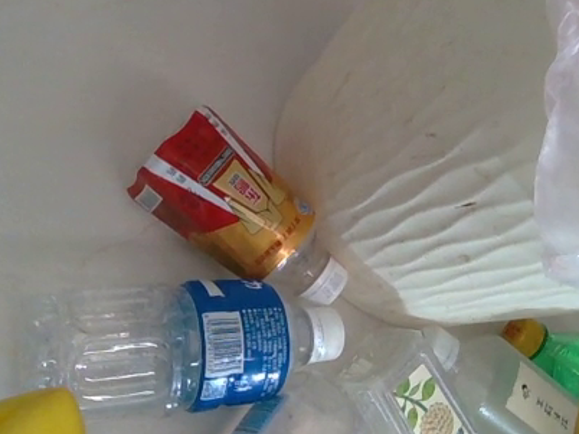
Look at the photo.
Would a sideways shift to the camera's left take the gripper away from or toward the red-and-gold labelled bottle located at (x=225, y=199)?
toward
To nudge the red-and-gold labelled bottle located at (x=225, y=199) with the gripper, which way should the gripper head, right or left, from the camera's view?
left
